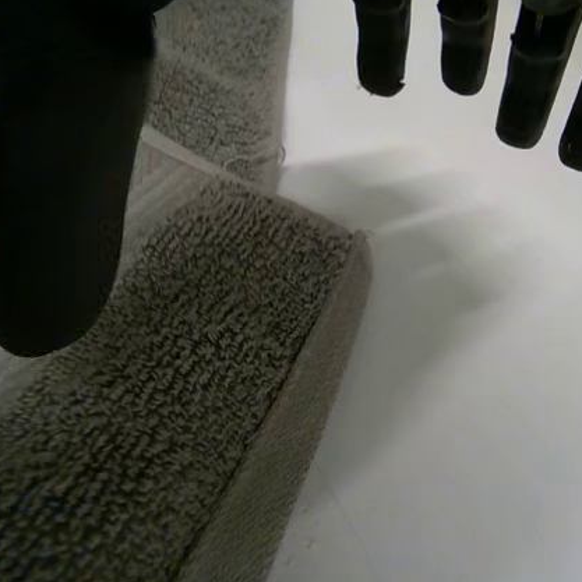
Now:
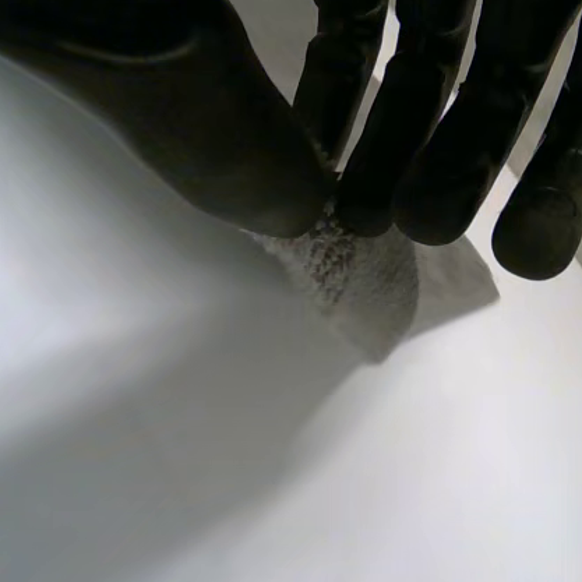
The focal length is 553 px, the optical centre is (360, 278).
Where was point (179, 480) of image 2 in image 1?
out of view
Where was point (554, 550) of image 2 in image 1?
out of view
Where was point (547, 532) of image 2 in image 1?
out of view
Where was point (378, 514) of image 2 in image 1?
out of view
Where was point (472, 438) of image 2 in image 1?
out of view
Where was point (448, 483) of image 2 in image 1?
out of view
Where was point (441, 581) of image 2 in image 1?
out of view
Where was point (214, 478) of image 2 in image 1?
out of view
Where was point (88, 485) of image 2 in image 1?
out of view
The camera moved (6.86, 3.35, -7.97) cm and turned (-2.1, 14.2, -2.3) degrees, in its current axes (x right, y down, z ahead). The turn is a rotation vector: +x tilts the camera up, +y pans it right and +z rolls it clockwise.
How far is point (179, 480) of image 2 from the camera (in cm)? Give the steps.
Same point in image 1: out of view, so can't triangulate
Estimated depth ≈ 21.4 cm
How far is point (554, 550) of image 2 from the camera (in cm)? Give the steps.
Same point in image 1: out of view, so can't triangulate
Estimated depth ≈ 33.1 cm
